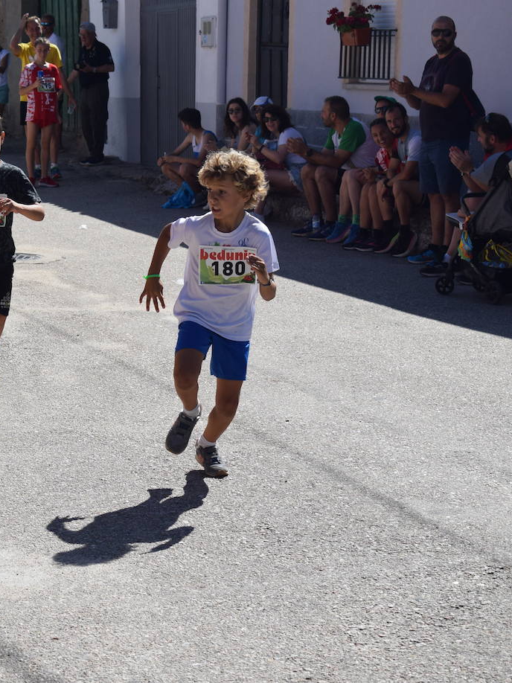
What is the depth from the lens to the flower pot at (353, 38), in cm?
1573.4
